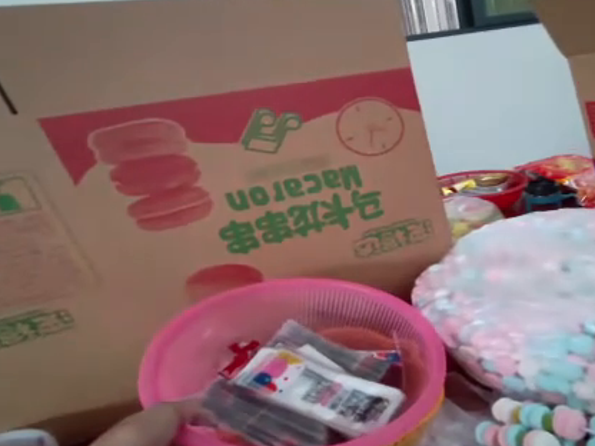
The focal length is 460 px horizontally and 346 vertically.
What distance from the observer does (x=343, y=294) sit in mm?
584

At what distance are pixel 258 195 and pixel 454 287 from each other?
30.1 centimetres

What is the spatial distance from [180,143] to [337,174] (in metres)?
0.204

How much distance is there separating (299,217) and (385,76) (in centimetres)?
27.9

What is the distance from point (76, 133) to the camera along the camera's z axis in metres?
0.527

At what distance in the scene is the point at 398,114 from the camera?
2.037ft

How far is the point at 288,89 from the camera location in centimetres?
57.5

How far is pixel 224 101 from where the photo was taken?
0.563 metres

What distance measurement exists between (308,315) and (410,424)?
10.08 inches

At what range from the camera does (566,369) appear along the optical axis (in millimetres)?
396

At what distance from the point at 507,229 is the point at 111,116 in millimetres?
576

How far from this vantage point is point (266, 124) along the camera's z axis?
58.3 cm

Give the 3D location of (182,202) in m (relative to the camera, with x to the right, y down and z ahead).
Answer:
(-0.133, -0.035, 0.583)

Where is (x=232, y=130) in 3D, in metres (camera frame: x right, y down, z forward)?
(-0.075, -0.151, 0.574)

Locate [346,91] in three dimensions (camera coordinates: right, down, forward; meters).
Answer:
(0.067, -0.231, 0.593)

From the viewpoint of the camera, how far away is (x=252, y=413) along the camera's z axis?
0.454 m

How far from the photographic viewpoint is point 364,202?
0.654 metres
